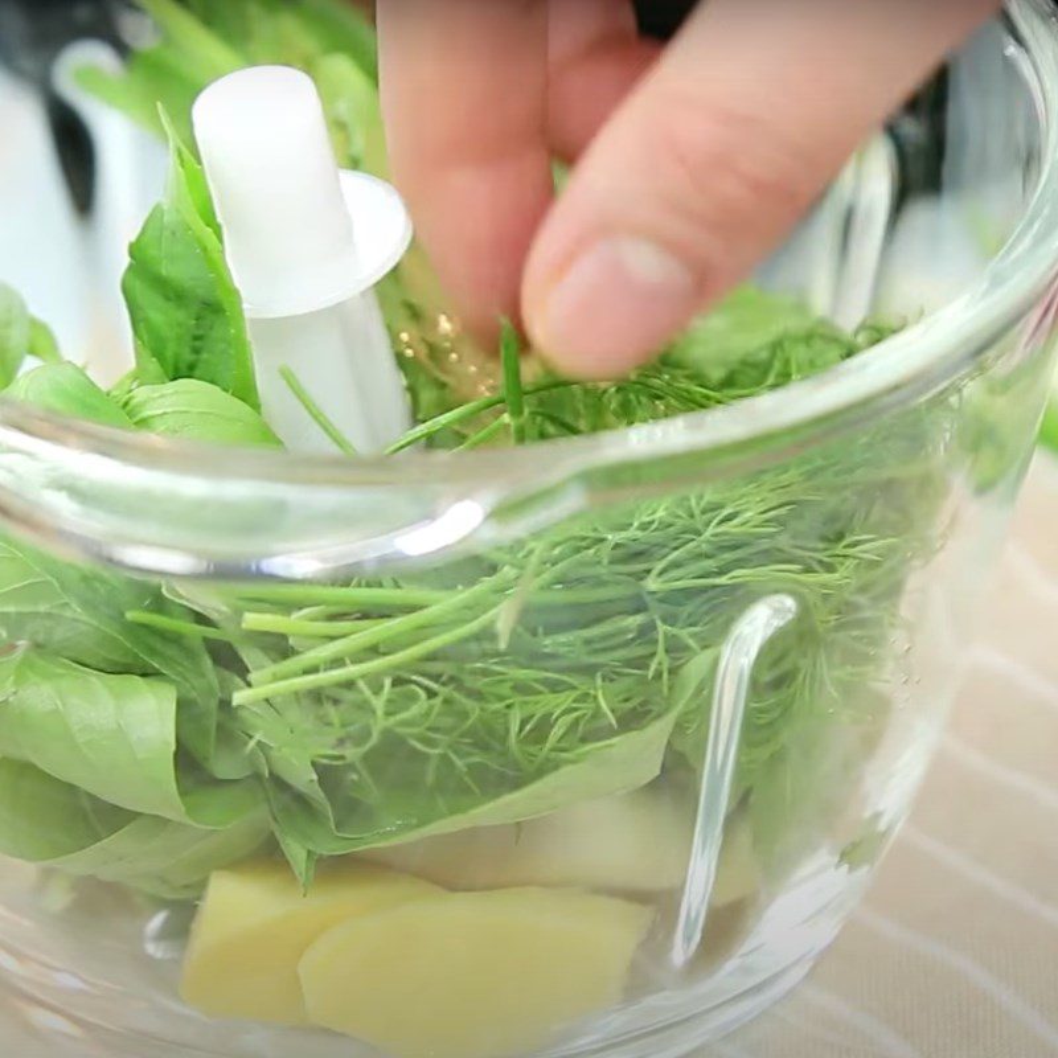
In this image, the depth of the white plastic tube is roughly 30.0 cm.
The maximum extent of the plastic cap is roughly 2.8 cm.
A straight line from the basil leaf near x=467, y=804 to the plastic cap near x=278, y=191 would be 7.8 cm long.
